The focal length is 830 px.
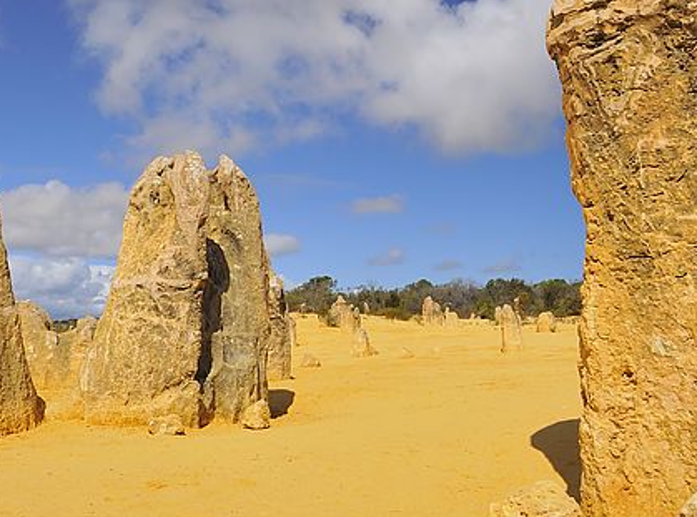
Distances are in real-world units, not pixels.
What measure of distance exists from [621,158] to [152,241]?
25.6 feet

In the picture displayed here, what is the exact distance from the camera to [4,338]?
9985 millimetres

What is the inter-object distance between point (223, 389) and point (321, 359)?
9720 millimetres

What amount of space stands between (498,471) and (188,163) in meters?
6.35

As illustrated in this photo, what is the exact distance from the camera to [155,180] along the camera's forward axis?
39.6ft

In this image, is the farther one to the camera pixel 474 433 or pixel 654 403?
pixel 474 433

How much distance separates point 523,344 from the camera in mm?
22563

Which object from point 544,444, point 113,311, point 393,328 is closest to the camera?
point 544,444

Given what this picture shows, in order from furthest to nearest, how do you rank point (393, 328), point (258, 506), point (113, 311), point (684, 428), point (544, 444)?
1. point (393, 328)
2. point (113, 311)
3. point (544, 444)
4. point (258, 506)
5. point (684, 428)

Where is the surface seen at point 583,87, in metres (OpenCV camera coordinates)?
(1.58, -1.15, 5.53)

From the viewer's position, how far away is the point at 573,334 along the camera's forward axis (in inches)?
1093

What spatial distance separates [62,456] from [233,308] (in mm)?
3777

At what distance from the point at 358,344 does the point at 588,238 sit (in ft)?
57.1

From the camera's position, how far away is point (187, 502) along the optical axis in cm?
677

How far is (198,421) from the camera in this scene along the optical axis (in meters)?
10.9

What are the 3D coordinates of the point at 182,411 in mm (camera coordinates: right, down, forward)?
(-2075, 1911, 10624)

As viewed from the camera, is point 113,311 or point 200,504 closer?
point 200,504

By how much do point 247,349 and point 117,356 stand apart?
1.93m

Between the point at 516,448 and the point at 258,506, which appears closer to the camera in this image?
the point at 258,506

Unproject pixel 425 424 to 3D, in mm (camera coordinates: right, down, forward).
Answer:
(934, 2007, 10160)

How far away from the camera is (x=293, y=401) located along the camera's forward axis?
1368 centimetres

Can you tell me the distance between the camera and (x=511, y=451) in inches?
330

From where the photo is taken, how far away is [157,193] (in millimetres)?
12008
